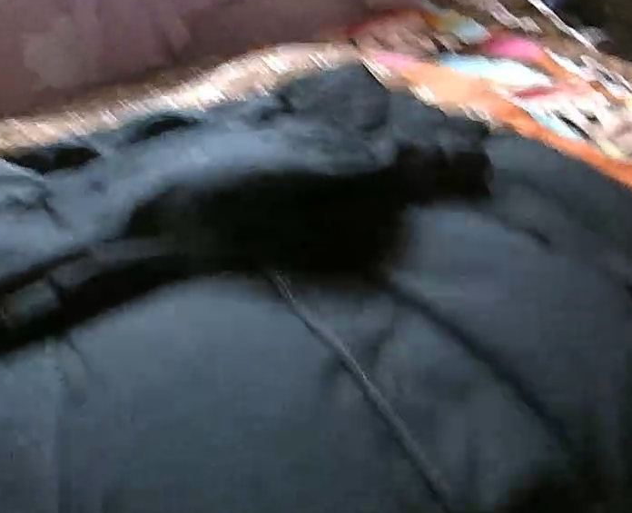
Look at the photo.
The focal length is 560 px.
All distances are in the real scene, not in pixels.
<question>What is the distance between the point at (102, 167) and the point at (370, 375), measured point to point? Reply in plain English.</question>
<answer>Straight-line distance, the point at (102, 167) to the point at (370, 375): 0.306 meters.</answer>
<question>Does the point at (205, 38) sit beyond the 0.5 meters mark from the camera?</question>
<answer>Yep.</answer>
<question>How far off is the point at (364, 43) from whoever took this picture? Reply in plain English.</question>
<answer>From the lens, the point at (364, 43) is about 1.229 meters away.</answer>
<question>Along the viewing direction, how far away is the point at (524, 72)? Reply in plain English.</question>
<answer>From the viewpoint of this photo, the point at (524, 72) is 0.984 meters away.</answer>
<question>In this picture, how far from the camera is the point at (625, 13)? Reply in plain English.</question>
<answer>From the viewpoint of this photo, the point at (625, 13) is 1.414 meters away.</answer>
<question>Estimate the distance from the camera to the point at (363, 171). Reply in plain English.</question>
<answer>From the lens, the point at (363, 171) is about 0.363 meters away.</answer>
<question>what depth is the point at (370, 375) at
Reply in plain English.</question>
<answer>The camera is separated from the point at (370, 375) by 0.208 meters.</answer>
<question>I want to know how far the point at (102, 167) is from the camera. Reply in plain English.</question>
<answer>The point at (102, 167) lies at roughly 0.417 meters from the camera.</answer>
